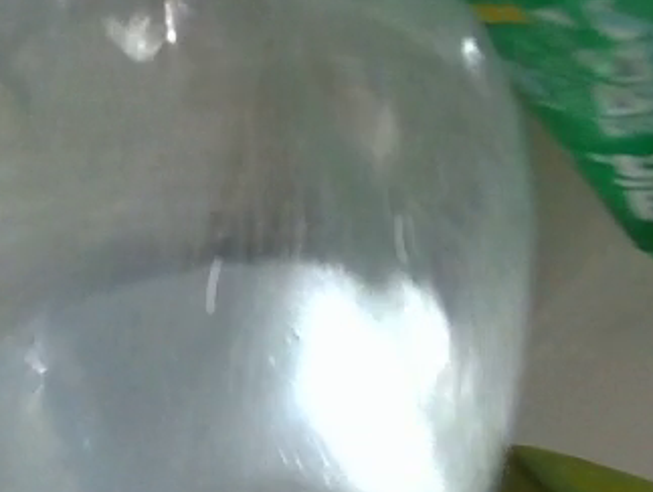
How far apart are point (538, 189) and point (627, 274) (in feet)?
0.060

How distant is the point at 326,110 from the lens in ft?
0.298

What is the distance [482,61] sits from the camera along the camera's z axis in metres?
0.095

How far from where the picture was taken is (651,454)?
4.96 inches

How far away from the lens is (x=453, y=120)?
0.097m

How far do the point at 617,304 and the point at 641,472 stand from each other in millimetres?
30

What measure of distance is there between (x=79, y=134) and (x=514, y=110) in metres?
0.051

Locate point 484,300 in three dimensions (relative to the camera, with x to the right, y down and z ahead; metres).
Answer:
(0.020, 0.007, 0.107)

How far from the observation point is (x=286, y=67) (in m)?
0.090

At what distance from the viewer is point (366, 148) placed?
9.3cm

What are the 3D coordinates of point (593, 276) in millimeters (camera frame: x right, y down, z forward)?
(35, 4, 111)

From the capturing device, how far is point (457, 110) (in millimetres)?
97

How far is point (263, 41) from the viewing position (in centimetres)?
8.9

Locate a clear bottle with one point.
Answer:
(89, 280)

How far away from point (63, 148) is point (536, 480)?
6.3cm
